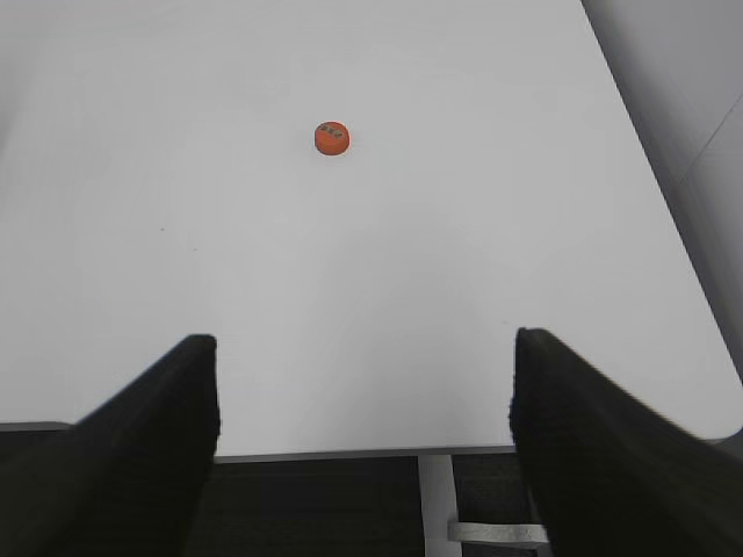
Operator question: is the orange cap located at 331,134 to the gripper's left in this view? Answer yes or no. Yes
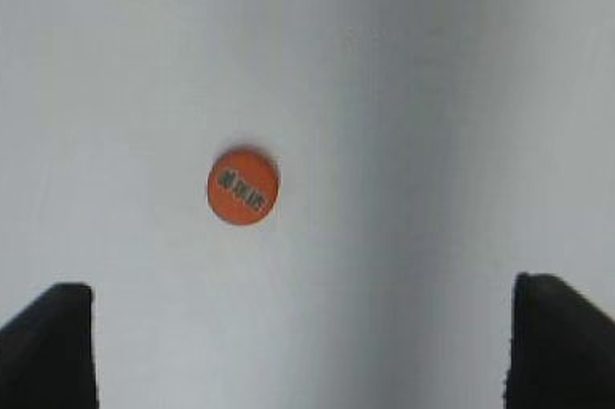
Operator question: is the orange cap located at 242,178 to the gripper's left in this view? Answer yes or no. Yes
